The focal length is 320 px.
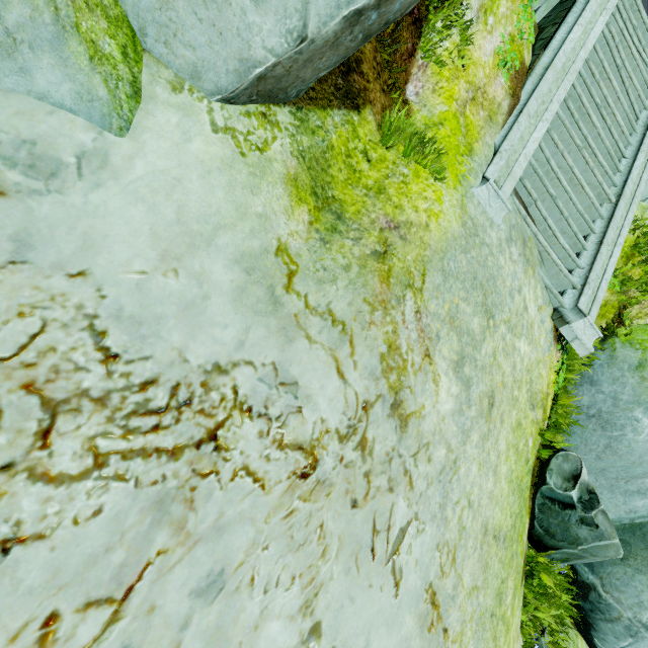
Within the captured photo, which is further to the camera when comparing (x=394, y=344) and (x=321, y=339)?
(x=394, y=344)

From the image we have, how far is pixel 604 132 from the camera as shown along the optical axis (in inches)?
233

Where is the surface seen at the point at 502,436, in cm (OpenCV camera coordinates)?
(203, 128, 368)

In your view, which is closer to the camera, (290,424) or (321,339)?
(290,424)

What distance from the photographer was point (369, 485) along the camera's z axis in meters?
2.38

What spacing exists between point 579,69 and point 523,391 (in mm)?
5214

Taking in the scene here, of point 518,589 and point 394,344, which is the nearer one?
point 394,344

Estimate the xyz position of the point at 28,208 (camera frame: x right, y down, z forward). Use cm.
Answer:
(-142, -56, 156)

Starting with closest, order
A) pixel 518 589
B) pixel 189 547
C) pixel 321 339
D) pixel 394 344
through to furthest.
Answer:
pixel 189 547
pixel 321 339
pixel 394 344
pixel 518 589

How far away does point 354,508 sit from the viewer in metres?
2.29

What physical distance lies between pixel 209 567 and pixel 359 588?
107 cm

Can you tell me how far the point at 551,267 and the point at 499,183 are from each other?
5.59ft

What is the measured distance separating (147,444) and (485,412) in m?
3.11

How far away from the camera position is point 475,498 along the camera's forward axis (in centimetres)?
318

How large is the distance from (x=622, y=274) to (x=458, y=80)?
5.35 m

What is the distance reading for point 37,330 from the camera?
1536mm

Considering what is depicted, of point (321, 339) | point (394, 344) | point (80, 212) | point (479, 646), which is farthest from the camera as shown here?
point (479, 646)

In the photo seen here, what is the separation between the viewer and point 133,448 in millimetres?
1682

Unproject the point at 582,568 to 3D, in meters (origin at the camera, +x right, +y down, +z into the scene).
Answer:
(5.02, 4.75, 6.29)

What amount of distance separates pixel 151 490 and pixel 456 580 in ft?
9.11

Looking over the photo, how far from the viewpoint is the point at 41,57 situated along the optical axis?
1515 mm

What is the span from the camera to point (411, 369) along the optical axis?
271 centimetres

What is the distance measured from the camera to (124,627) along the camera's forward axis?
161 cm
